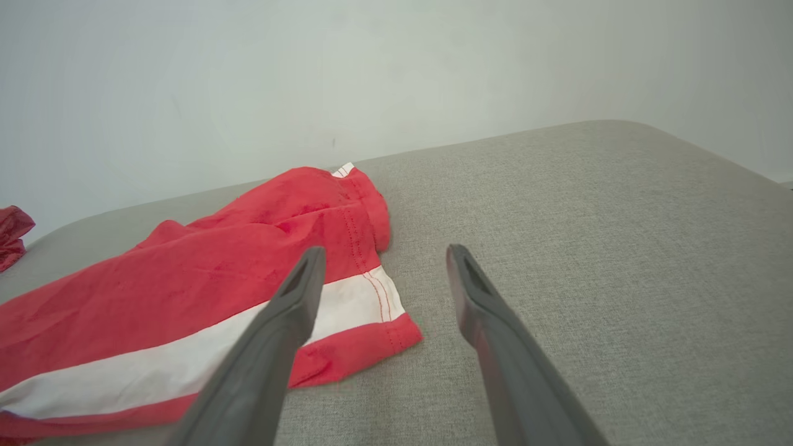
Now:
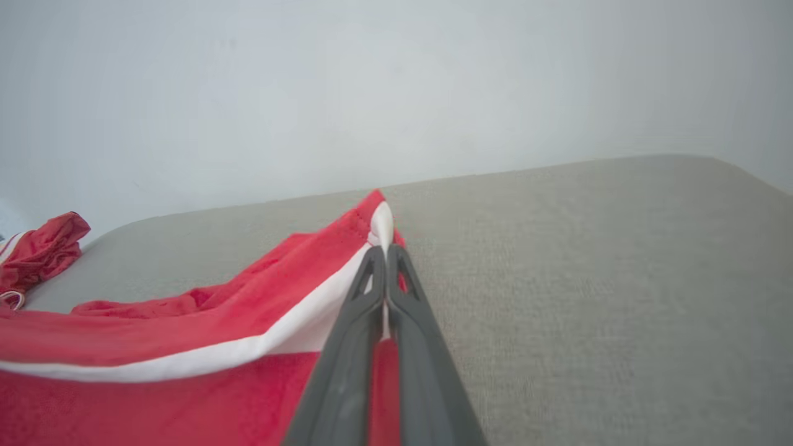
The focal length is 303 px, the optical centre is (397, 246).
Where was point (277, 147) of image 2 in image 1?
[233, 132]
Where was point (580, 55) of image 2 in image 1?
[517, 37]
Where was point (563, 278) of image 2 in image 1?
[518, 208]
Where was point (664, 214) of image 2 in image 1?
[593, 158]
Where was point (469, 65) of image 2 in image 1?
[420, 46]
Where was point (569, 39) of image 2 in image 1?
[506, 22]
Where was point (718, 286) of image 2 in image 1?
[639, 201]
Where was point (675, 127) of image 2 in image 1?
[599, 100]
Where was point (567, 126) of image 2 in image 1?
[509, 102]
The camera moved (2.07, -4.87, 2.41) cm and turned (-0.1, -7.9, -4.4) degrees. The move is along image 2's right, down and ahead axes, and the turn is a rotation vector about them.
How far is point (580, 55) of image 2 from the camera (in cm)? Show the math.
Same point in image 1: (517, 37)
Lens distortion: small
With the camera's turn undone = (517, 37) rotated by (0.1, 7.9, 4.4) degrees = (586, 33)
Shift in y = 33 - 55 = -22 px
Pixels from centre = 33 - 246 = -213 px
Depth = (focal length * move down - pixels from centre * move ahead) / shift = (303 * (-4.87) - (-213) * 2.41) / (-22) = (-1475.61 - (-513.33)) / (-22) = -962.28 / (-22) = 43.7 cm
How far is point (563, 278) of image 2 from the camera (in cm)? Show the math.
Same point in image 1: (518, 208)
Lens distortion: small
With the camera's turn undone = (518, 208) rotated by (0.1, 7.9, 4.4) degrees = (572, 217)
Shift in y = 217 - 278 = -61 px
Pixels from centre = 217 - 246 = -29 px
Depth = (focal length * move down - pixels from centre * move ahead) / shift = (303 * (-4.87) - (-29) * 2.41) / (-61) = (-1475.61 - (-69.89)) / (-61) = -1405.72 / (-61) = 23.0 cm
